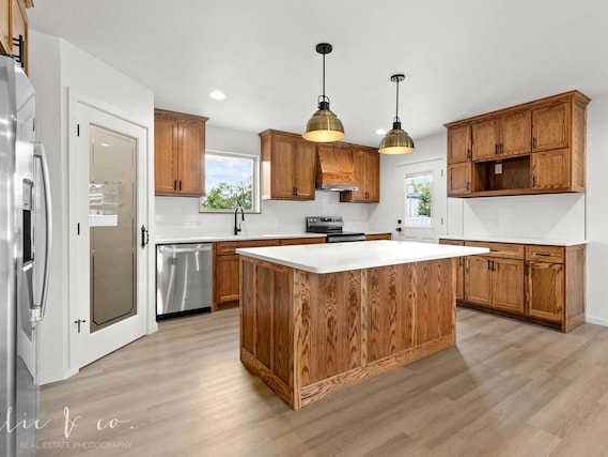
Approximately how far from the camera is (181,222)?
4682 millimetres

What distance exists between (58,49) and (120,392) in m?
2.50

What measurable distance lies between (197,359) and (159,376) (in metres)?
0.36

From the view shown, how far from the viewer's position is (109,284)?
307 centimetres

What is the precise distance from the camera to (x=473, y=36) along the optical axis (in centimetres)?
249

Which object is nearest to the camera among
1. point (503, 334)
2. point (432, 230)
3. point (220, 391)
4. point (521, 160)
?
point (220, 391)

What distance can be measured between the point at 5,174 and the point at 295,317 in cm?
153

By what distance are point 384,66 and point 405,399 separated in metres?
2.64

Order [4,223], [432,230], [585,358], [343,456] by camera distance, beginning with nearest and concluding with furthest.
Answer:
1. [4,223]
2. [343,456]
3. [585,358]
4. [432,230]

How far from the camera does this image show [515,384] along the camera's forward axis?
2394 millimetres

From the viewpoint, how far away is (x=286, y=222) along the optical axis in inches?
224

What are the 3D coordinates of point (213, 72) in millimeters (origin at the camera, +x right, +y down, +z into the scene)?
(-829, -1427, 3151)

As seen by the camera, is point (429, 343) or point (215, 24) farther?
point (429, 343)

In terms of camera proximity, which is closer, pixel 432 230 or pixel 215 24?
pixel 215 24

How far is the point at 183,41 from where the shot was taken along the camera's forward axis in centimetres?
261

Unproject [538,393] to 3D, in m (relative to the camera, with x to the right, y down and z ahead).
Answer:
(1.57, 1.10, 2.27)

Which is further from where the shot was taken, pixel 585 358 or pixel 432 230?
pixel 432 230

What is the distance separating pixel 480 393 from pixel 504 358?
2.54 ft

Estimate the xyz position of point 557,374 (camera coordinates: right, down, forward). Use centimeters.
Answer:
(191, 109, 255)

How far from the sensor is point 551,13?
2.20 m

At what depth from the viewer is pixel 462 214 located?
504cm

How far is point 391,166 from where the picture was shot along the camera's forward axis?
20.4 ft

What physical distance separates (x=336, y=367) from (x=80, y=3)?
113 inches
